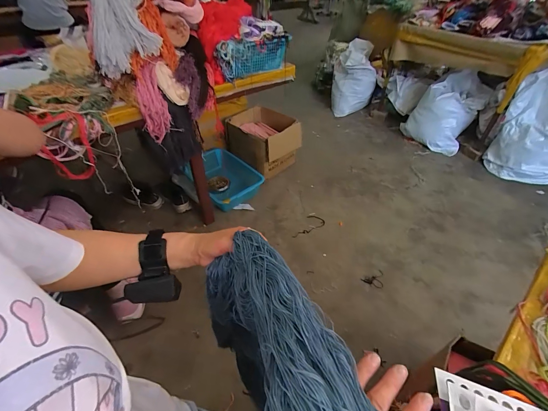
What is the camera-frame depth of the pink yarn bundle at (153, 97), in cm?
84.1
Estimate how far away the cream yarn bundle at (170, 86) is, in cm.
86.0
